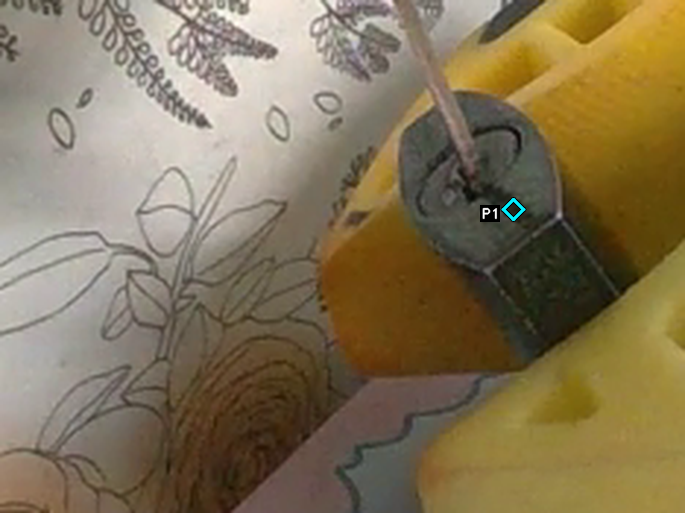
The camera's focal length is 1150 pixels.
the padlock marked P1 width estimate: 1.1 cm
